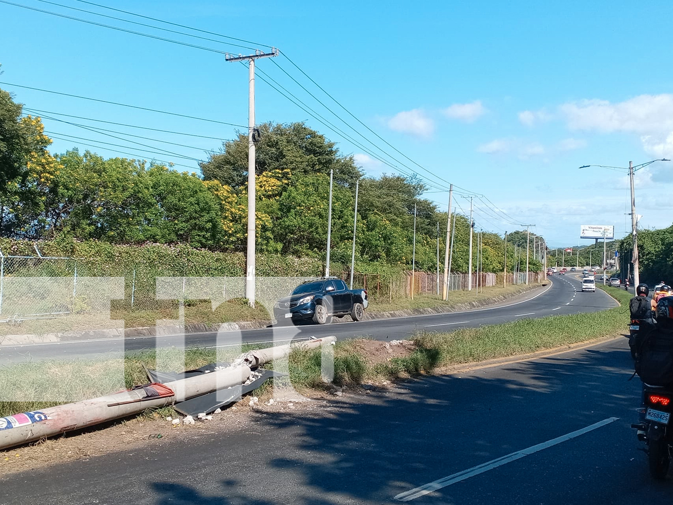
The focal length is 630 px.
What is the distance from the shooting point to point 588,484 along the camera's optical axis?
18.7ft

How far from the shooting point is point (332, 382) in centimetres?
1030

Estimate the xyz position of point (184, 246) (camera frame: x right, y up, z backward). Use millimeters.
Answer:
(-6094, 253, -25144)

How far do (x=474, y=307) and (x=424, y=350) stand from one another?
112 ft

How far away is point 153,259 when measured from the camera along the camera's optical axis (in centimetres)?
2289

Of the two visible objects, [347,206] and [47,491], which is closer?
[47,491]

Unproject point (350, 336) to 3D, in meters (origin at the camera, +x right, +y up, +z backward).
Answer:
(0.41, -2.45, -18.38)

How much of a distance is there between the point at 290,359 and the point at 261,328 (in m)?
11.9

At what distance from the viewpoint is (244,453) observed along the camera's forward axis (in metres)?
6.54

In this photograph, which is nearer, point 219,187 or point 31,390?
point 31,390

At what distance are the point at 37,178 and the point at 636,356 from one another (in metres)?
26.1

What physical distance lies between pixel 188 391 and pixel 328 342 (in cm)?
415

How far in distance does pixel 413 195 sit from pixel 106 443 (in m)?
67.9

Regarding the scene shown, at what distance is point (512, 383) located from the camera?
1112cm

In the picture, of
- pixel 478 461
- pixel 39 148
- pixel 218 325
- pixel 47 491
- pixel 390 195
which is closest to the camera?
pixel 47 491

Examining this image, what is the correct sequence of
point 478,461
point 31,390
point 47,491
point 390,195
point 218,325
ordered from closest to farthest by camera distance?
point 47,491, point 478,461, point 31,390, point 218,325, point 390,195

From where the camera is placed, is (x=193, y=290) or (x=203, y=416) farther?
(x=193, y=290)

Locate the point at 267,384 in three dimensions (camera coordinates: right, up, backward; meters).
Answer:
(-1.04, -1.99, -9.50)

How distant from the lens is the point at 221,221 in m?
32.5

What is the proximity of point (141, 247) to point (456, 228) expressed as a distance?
5641 centimetres

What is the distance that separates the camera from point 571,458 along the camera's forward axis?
6.53m

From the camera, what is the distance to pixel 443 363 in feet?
40.9

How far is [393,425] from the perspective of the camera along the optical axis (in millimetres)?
7857
